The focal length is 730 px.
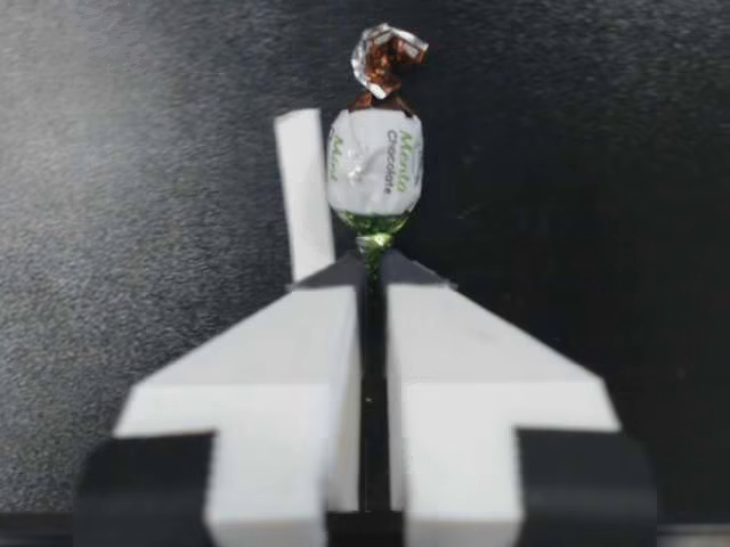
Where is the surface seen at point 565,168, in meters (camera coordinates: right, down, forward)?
(0.039, -0.022, 0.140)

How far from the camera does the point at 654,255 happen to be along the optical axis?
14.3cm

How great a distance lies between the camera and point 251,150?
143 mm

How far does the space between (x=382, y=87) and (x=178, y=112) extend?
41 mm

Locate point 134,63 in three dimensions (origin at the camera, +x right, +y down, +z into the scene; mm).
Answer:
(-44, -43, 141)

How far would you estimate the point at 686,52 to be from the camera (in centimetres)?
13.6

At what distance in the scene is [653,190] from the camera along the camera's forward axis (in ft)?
0.46

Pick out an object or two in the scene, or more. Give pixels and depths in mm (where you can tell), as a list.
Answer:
- brown twist (388,58)
- candy (376,160): 126 mm

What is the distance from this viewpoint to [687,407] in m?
0.15

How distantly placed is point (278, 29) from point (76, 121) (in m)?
0.04

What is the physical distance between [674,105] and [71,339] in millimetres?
130

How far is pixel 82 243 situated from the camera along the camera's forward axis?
0.488ft

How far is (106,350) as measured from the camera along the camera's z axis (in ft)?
0.50

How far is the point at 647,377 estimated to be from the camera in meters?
0.15

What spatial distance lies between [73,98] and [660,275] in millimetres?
121
